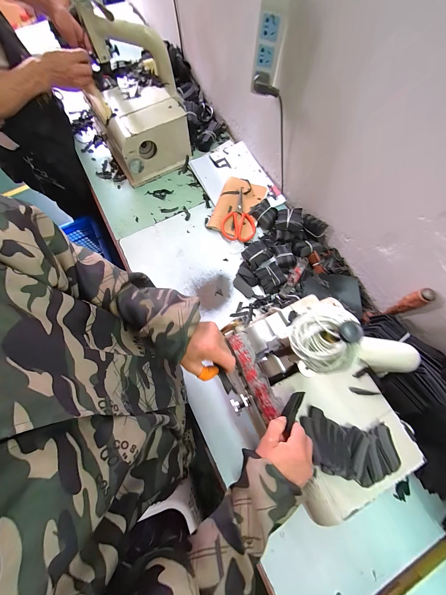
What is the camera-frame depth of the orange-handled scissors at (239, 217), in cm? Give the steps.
Edge pixels: (241, 188), (241, 242)
Real size across the view ≈ 17.2 cm
Apparent size = 242 - 188 = 54 px
Focal length ≈ 210 px
Depth = focal length × real size / apparent size = 210 × 17.2 / 54 = 66.9 cm
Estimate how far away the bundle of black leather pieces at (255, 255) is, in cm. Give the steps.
Edge pixels: (245, 262), (268, 244)
Real size across the view ≈ 8.7 cm
Apparent size = √((268 - 245)² + (262 - 244)²) = 29 px
Depth = focal length × real size / apparent size = 210 × 8.7 / 29 = 63.0 cm
